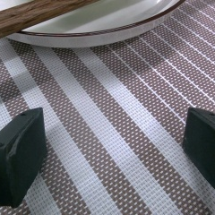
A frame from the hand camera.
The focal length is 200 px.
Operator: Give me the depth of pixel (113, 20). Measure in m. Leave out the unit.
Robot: 0.152
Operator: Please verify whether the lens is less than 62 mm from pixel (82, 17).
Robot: No.
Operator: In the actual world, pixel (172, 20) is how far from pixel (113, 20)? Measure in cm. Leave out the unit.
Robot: 4.9
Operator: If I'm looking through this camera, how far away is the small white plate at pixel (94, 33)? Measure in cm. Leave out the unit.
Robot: 10.1
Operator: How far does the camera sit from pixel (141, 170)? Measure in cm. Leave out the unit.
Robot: 10.0
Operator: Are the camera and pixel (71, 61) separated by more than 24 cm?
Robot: No.
